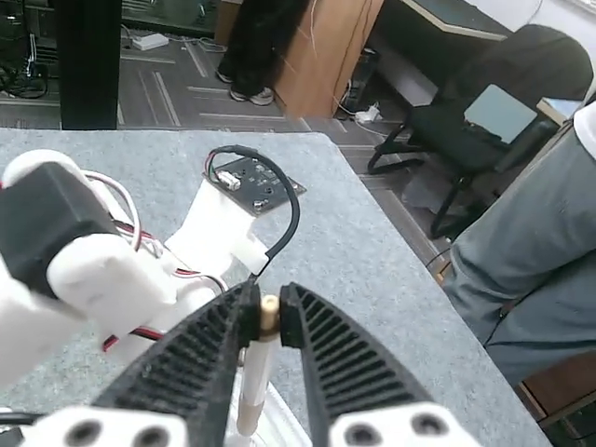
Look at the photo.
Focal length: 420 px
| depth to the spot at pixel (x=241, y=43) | 1.79 m |
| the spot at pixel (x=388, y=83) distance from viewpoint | 2.26 m |
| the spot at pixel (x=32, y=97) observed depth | 1.41 m |
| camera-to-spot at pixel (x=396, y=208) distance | 1.71 m |
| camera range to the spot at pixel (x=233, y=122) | 1.78 m |
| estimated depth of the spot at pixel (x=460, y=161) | 1.42 m |
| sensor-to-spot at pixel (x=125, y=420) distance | 0.07 m |
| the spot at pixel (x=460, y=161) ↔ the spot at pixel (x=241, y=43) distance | 1.03 m |
